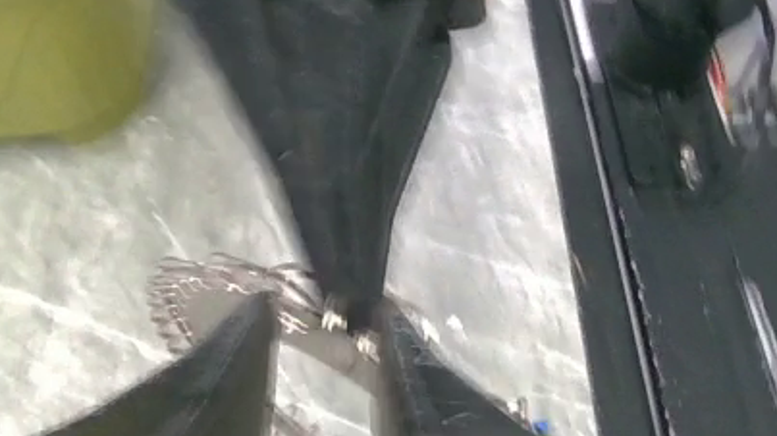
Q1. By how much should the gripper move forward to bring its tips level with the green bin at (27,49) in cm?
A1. 27.6 cm more.

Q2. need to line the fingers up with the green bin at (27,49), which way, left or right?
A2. For the green bin at (27,49), it's left.

